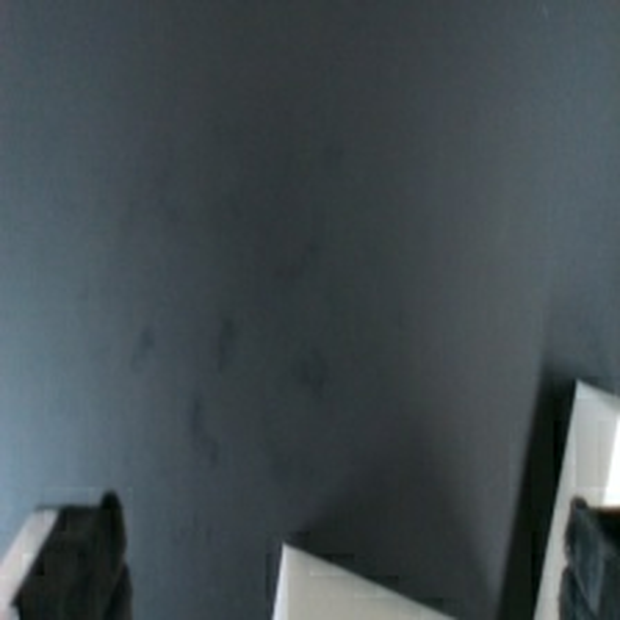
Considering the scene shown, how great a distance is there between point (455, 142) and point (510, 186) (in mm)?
28

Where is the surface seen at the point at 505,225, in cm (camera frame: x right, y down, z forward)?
(8.9, -2.1, 20.5)

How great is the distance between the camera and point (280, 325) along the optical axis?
0.208 m

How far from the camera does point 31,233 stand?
0.204m

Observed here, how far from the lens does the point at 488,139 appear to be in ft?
0.659

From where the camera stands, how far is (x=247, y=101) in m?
0.199

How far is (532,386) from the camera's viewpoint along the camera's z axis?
21.2 cm

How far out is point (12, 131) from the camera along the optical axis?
0.655ft

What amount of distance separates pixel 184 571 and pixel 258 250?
99mm

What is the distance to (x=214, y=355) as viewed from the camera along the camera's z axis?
0.210 meters

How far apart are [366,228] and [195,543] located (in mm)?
122

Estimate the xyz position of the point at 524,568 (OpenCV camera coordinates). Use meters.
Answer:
(0.105, 0.074, 0.220)

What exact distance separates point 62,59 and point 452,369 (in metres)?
0.197

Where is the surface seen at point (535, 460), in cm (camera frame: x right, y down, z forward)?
(10.8, 4.3, 21.5)

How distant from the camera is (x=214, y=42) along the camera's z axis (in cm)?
19.7

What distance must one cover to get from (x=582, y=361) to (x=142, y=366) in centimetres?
21.1

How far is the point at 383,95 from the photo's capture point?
19.9cm

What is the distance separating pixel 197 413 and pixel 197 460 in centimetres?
1.3
